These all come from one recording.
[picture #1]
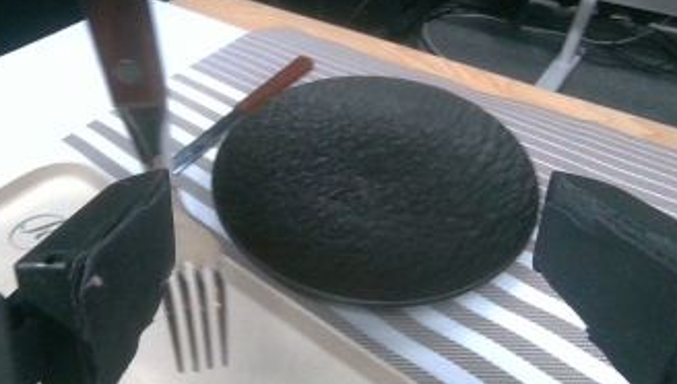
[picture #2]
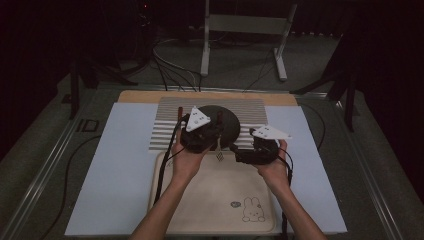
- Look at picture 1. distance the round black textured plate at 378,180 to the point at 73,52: 360 mm
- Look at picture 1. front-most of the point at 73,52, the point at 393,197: the point at 393,197
